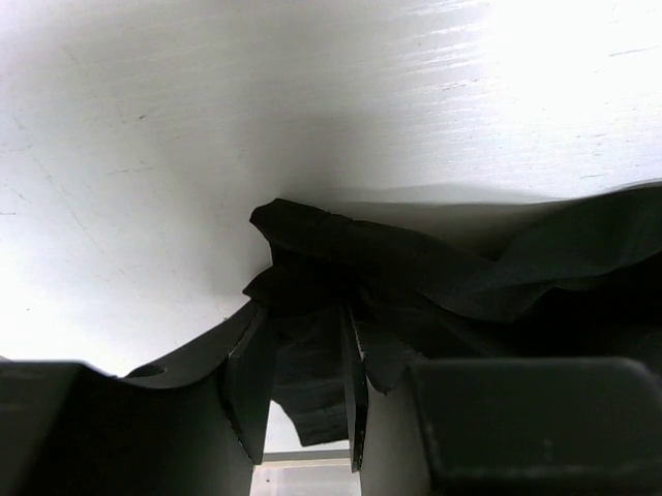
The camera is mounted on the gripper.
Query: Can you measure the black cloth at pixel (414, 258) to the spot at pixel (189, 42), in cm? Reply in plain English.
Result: Approximately 7.7 cm.
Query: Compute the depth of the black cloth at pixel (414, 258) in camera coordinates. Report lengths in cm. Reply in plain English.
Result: About 11.6 cm.
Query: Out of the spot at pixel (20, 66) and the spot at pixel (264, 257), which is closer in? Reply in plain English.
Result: The spot at pixel (20, 66) sits closer.
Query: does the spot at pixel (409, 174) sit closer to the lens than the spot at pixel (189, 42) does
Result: no
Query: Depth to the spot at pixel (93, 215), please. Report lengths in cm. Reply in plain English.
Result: Around 11.8 cm.
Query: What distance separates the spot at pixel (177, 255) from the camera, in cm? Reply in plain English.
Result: Somewhere near 13.4 cm.
